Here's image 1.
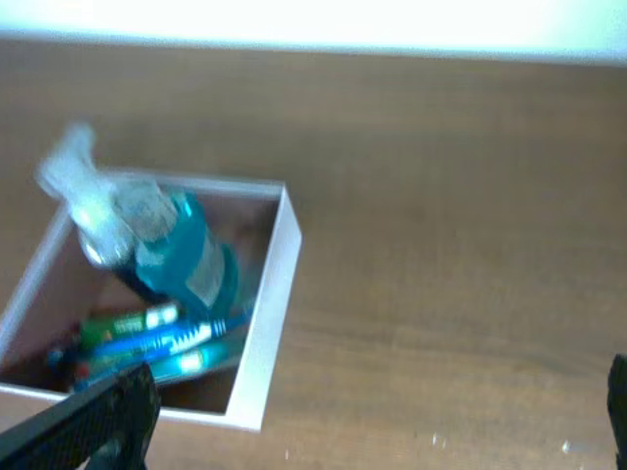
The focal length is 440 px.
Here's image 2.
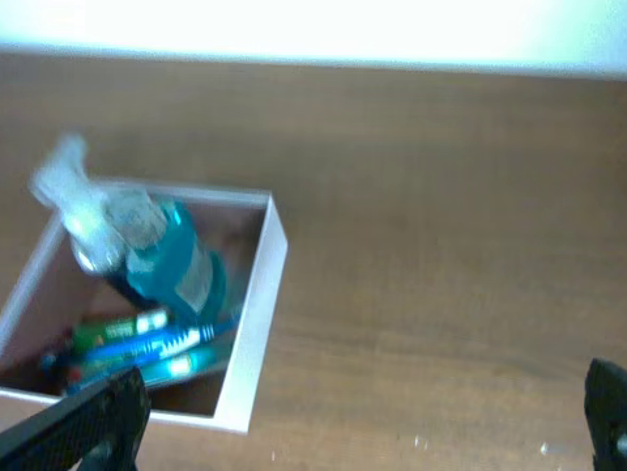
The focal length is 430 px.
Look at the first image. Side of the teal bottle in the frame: left.
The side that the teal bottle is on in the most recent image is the left.
